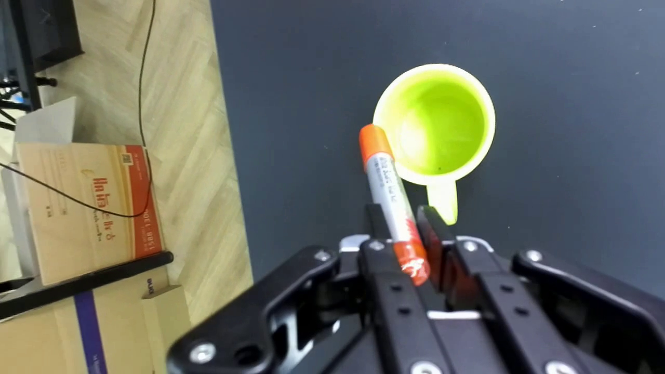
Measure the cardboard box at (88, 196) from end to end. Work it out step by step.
Real size: about 40.9 cm
Edge pixels: (79, 143), (102, 267)
Apparent size = sqrt((102 - 79)^2 + (267 - 143)^2) = 126 px
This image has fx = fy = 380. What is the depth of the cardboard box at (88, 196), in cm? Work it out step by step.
Depth = focal length * real size / apparent size = 380 * 40.9 / 126 = 123.3 cm
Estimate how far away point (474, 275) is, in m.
0.106
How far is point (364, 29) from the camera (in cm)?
38.4
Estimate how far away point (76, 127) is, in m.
1.601
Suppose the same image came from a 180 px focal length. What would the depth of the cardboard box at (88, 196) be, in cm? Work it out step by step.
Depth = focal length * real size / apparent size = 180 * 40.9 / 126 = 58.4 cm
